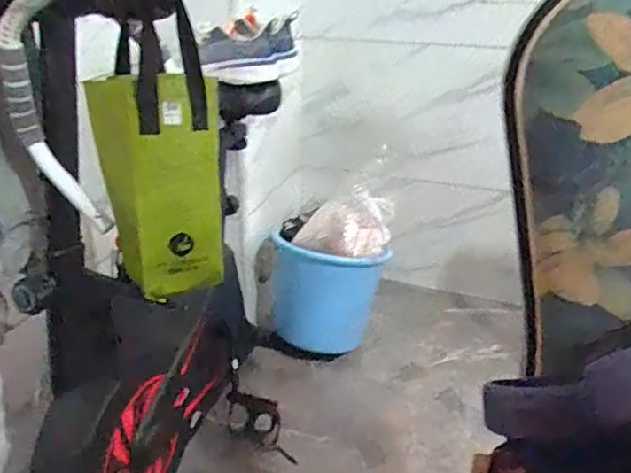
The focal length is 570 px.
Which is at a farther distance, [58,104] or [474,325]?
[474,325]

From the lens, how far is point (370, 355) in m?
1.636

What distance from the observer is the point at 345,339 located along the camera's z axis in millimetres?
1587

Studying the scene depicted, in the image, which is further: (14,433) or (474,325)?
(474,325)

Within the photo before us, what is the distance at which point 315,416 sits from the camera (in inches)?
58.00

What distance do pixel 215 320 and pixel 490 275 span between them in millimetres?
1038

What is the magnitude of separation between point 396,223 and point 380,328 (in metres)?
0.337

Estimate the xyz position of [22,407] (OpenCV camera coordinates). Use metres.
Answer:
(-0.570, 0.334, 1.086)

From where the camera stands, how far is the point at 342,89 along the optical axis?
1.825 metres

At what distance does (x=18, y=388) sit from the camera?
1.042 metres

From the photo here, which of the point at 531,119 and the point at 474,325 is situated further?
the point at 474,325

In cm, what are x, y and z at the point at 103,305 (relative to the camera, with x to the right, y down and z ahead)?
(-37.6, 12.2, 99.4)

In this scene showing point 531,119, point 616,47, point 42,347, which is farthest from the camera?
point 42,347

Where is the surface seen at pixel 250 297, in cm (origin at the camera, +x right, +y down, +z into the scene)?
(-18.1, 16.8, 157.1)

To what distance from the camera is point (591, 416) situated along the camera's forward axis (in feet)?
1.532

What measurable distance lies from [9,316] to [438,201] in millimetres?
1266

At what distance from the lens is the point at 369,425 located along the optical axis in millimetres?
1445

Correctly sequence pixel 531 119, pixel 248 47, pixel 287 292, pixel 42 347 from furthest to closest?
1. pixel 287 292
2. pixel 248 47
3. pixel 42 347
4. pixel 531 119

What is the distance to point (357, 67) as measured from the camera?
1762mm

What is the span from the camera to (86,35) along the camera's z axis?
770mm

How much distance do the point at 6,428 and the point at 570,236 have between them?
3.436 feet

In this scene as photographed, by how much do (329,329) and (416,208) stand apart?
0.499 metres

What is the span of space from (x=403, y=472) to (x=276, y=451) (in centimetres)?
29.8
